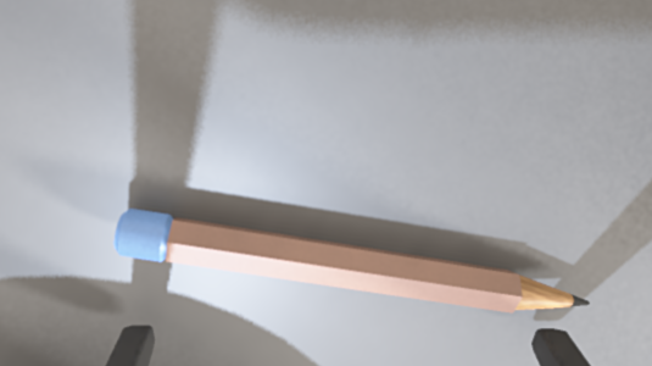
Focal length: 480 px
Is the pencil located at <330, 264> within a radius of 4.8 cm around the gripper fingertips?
yep
